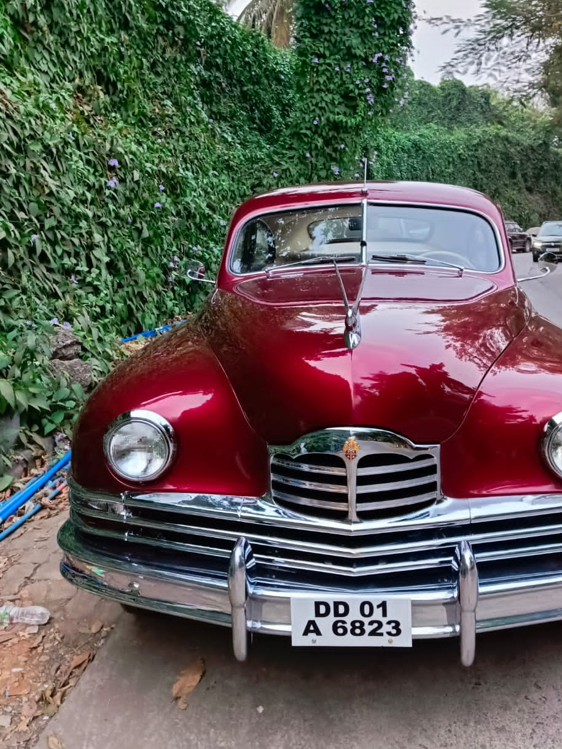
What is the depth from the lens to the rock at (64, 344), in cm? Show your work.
Edge pixels: (64, 328), (64, 360)
Real span across the view ~ 22.3 cm
Apparent span = 360 - 328 = 32 px
Focal length ~ 710 px
Distance = focal length * real span / apparent span = 710 * 22.3 / 32 = 494.8 cm
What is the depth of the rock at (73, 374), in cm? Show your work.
Edge pixels: (50, 361), (93, 380)
Real span across the view ~ 31.2 cm
Apparent span = sqrt((93 - 50)**2 + (380 - 361)**2) = 47 px
Distance = focal length * real span / apparent span = 710 * 31.2 / 47 = 471.3 cm
